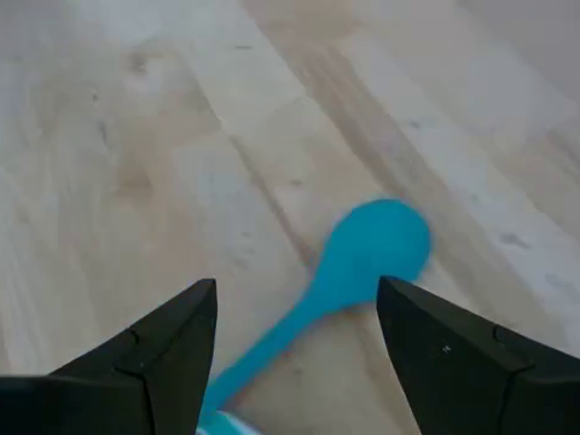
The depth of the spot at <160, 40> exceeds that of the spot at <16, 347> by 65 mm.
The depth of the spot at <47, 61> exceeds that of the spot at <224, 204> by 58 mm.
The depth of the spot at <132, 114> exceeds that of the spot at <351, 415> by 71 mm.
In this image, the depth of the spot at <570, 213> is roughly 162 mm.
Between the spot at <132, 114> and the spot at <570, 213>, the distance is 214 mm.
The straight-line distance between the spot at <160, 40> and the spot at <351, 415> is 226 mm.
